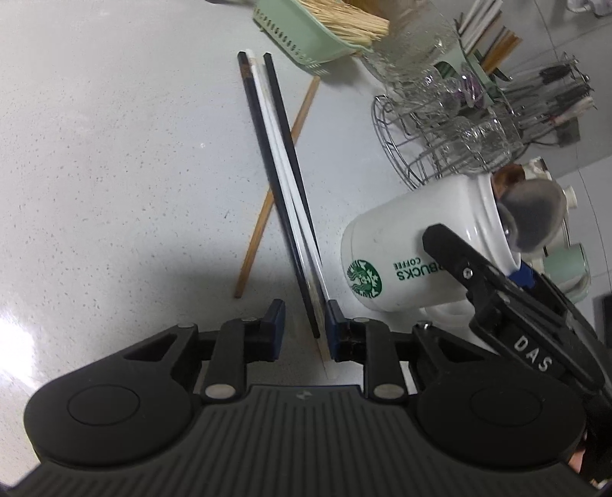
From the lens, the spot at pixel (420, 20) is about 0.300 metres away.
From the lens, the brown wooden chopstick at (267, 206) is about 0.196 metres away.
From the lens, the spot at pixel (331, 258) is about 0.221 metres away.
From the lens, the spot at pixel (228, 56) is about 0.211 metres away.
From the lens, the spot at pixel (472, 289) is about 0.123 metres away.
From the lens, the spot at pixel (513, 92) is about 0.429 metres away.
